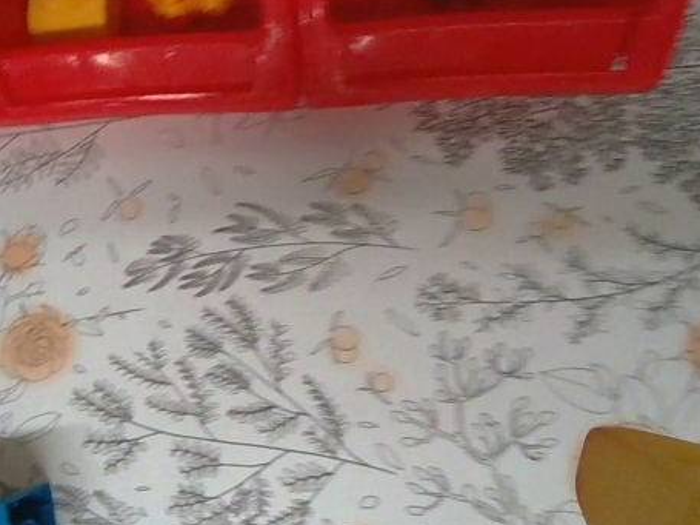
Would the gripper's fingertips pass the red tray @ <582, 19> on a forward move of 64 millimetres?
no

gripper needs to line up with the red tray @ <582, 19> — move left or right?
right

